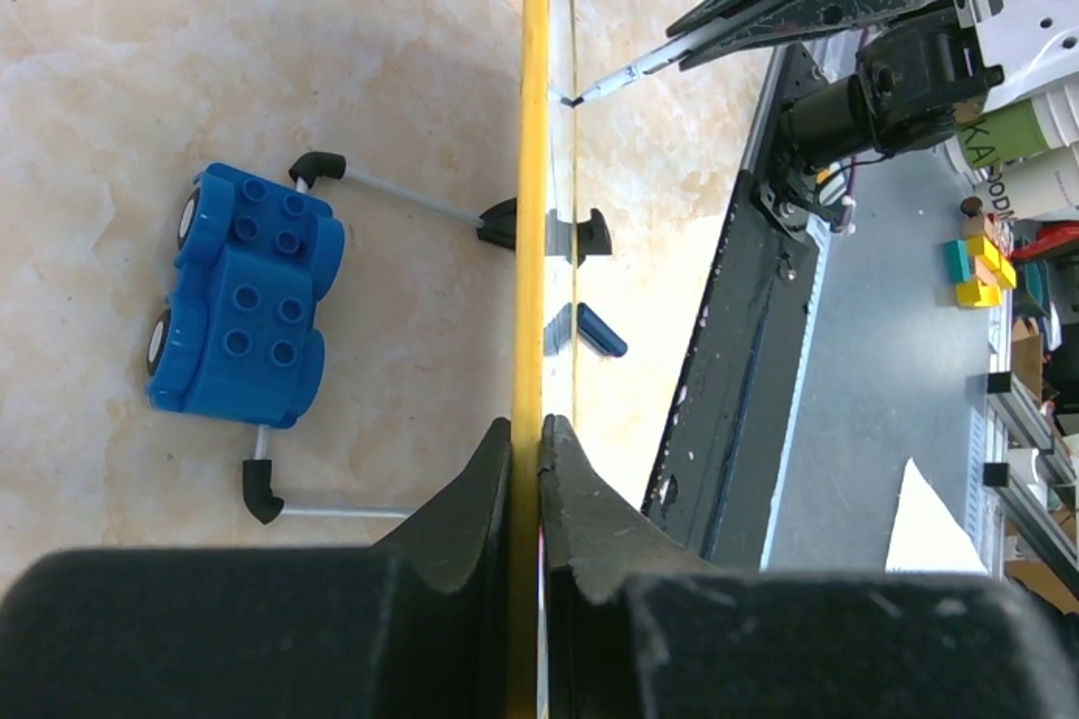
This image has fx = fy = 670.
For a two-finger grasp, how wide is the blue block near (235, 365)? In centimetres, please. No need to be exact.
Best guess: 5 centimetres.
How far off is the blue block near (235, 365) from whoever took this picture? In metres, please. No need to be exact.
It's 0.23 metres away.
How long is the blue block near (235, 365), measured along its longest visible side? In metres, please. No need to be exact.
Estimated 0.09 metres.
